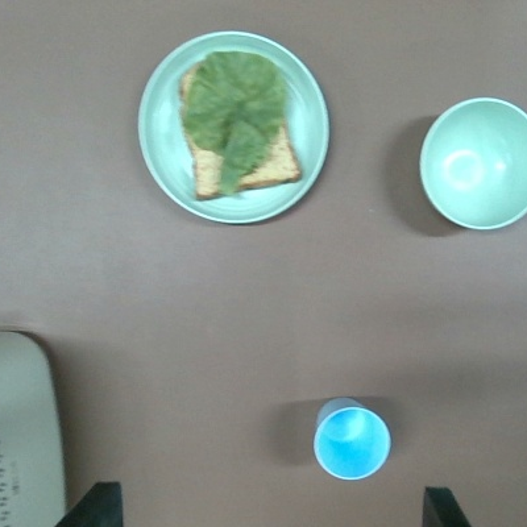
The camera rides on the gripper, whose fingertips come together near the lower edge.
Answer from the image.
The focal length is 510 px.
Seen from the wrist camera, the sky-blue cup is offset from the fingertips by 6 cm to the right.
